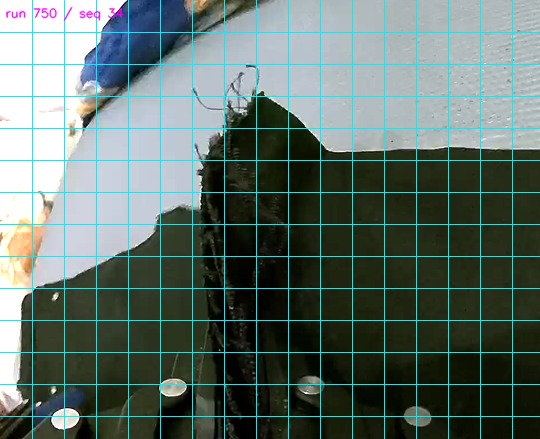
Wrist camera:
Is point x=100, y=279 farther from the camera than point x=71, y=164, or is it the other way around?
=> point x=71, y=164
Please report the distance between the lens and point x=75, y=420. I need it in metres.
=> 0.065
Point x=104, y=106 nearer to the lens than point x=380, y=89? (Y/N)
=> N.
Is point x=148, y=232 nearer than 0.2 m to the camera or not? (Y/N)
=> N.
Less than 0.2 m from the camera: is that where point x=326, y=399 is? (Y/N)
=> Y.
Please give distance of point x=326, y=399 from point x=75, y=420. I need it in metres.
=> 0.063
